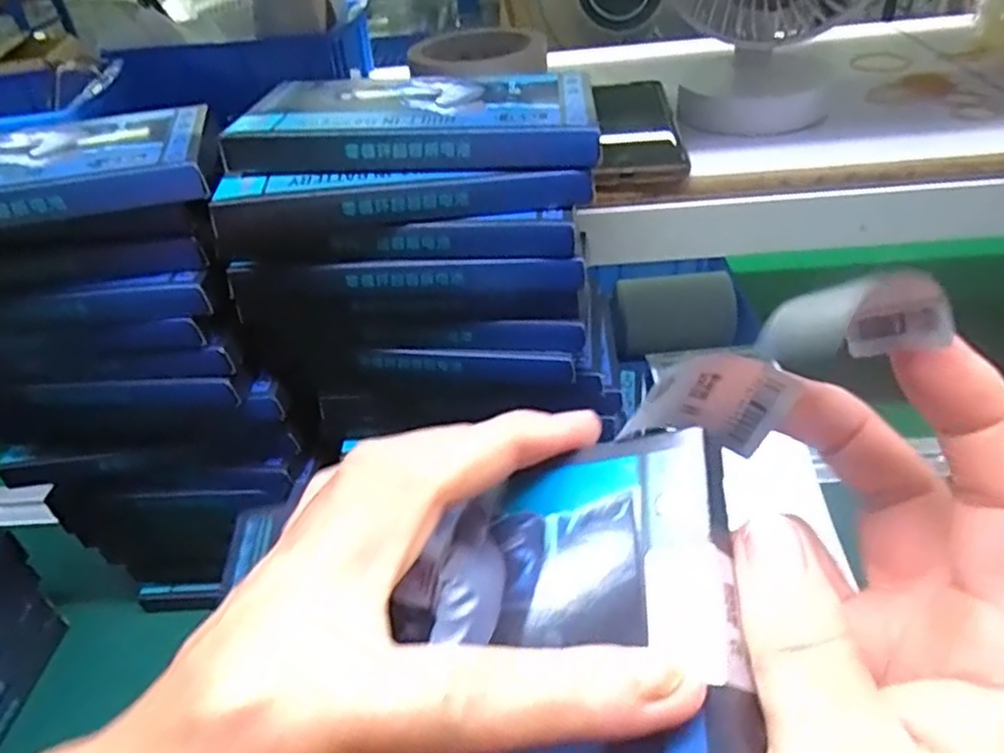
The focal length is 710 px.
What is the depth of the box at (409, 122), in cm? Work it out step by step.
Edge pixels: (220, 134), (598, 122)
Physical size ≈ 18.2 cm
Size in the image = sqrt((598 - 220)^2 + (134 - 122)^2) = 378 px
Distance = focal length * physical size / size in the image = 710 * 18.2 / 378 = 34.2 cm
